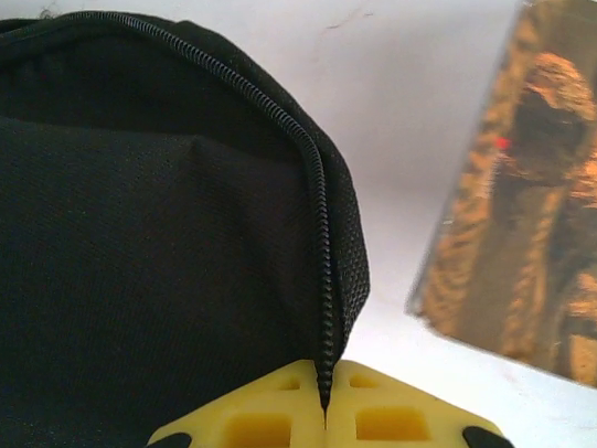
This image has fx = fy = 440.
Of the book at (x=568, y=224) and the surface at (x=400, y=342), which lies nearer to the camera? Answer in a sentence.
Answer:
From the camera's viewpoint, the closer of the book at (x=568, y=224) and the surface at (x=400, y=342) is the book at (x=568, y=224).
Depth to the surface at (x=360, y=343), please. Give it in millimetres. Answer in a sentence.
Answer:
The surface at (x=360, y=343) sits 345 mm from the camera.
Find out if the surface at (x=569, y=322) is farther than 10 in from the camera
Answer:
No.
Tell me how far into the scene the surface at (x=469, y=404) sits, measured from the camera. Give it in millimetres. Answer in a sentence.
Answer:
From where the picture was taken, the surface at (x=469, y=404) is about 360 mm away.
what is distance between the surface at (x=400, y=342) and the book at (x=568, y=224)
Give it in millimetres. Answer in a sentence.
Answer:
Taking depth into account, the surface at (x=400, y=342) and the book at (x=568, y=224) are 196 mm apart.
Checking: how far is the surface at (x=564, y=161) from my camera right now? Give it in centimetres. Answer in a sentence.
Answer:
Relative to the camera, the surface at (x=564, y=161) sits at a depth of 18.7 cm.
